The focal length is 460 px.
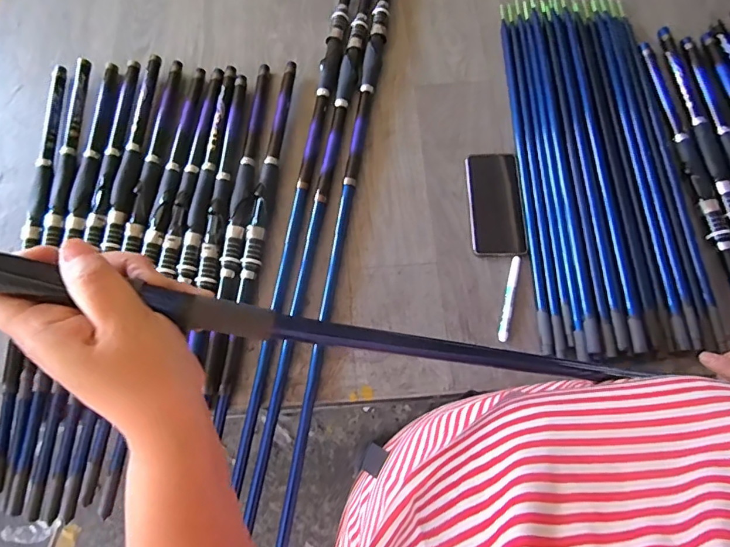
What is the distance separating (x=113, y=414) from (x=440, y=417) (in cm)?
28.4

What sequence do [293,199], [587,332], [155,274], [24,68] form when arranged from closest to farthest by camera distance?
[155,274], [587,332], [293,199], [24,68]

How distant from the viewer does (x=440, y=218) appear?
0.669 metres

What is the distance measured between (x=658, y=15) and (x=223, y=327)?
3.075 ft

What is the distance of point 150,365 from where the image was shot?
0.223 metres

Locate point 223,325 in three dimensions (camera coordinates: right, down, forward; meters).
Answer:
(-0.076, 0.028, 0.249)

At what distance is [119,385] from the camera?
0.216 meters

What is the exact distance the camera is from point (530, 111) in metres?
0.720

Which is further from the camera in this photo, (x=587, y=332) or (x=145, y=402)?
(x=587, y=332)

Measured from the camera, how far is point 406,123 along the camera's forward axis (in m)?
0.717

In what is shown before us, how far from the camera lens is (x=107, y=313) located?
0.214 m

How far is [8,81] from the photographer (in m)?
0.767

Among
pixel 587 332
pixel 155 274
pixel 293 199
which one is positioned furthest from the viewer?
pixel 293 199

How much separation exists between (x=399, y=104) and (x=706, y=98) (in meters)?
0.477

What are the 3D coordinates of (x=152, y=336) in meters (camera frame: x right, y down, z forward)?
(-0.104, 0.031, 0.226)

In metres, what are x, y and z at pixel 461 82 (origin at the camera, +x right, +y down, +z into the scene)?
(0.155, -0.306, 0.742)

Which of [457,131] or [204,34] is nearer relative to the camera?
[457,131]

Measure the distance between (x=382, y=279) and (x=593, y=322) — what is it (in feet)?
0.898

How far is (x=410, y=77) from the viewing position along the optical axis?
74.6cm

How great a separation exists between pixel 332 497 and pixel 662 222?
1.044 m

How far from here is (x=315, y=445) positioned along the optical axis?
130.3 cm

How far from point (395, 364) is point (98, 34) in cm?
73.8

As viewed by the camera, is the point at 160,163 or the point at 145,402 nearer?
the point at 145,402
